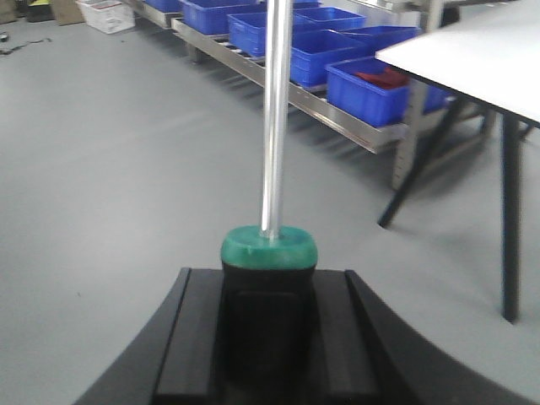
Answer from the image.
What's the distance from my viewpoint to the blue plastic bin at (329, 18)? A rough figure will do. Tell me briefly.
The camera is 112 in from the blue plastic bin at (329, 18).

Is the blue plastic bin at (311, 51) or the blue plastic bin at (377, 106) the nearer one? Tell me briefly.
The blue plastic bin at (377, 106) is closest.

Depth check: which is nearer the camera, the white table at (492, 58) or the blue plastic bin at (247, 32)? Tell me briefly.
Looks like the white table.

